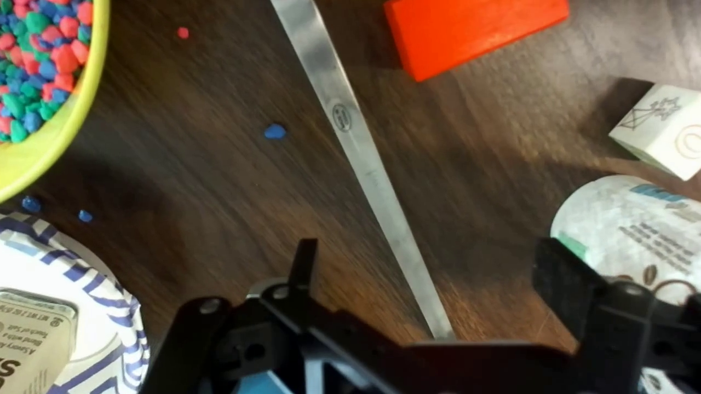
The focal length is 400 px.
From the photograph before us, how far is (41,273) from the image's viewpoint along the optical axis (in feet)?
0.689

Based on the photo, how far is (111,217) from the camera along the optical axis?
0.203 m

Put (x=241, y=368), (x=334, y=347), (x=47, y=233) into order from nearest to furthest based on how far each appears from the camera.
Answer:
(x=334, y=347)
(x=241, y=368)
(x=47, y=233)

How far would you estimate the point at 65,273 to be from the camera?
168 mm

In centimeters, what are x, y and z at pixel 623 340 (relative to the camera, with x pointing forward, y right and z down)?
(8.8, 5.9, 3.1)

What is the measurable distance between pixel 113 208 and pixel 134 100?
5.8cm

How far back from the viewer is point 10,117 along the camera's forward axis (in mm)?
144

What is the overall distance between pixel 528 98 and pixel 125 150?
19.0 centimetres

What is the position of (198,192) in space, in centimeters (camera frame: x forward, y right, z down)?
(19.9, -7.7, -0.4)

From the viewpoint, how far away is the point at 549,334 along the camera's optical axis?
25.3 cm

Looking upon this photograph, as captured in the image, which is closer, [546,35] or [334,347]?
[334,347]

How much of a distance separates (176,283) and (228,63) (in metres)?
0.124

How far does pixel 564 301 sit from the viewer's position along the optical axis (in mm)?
137

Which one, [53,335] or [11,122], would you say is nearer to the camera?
[11,122]

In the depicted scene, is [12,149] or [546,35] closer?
[12,149]

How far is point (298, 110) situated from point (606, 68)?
14.2 cm

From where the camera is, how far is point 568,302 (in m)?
0.135

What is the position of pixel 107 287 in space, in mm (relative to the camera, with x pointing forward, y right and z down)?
(173, -106, 38)

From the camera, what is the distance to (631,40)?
179mm

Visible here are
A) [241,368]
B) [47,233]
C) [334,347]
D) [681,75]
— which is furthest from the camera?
[681,75]

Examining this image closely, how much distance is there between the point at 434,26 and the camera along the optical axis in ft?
0.473

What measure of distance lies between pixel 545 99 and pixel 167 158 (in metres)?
0.180

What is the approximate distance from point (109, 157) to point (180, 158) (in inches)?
1.28
